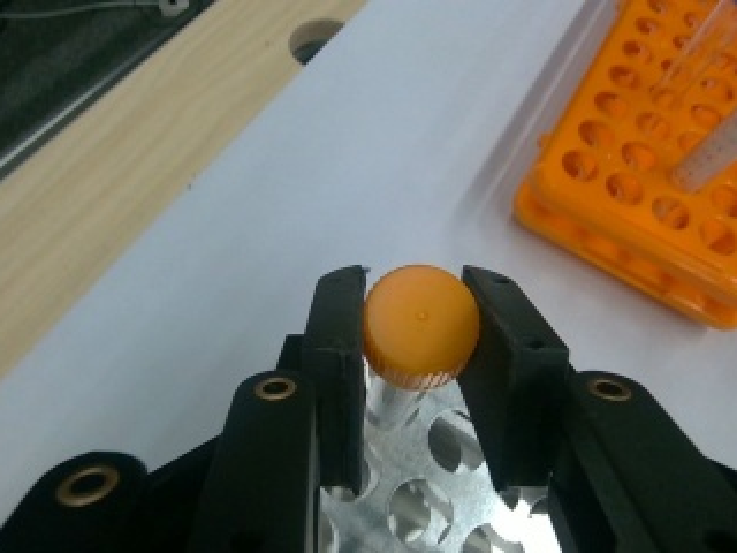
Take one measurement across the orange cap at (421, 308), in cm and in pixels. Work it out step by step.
True size ≈ 2.2 cm
Edges: (421, 266), (421, 388)
Apparent size = 388 − 266 = 122 px
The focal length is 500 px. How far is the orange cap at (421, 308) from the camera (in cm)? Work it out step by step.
Depth = focal length × true size / apparent size = 500 × 2.2 / 122 = 9.0 cm
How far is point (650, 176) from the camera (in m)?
0.23
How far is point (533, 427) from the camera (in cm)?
7.6
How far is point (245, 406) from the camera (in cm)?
6.7
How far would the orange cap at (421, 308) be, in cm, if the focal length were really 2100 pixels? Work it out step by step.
Depth = focal length × true size / apparent size = 2100 × 2.2 / 122 = 37.9 cm
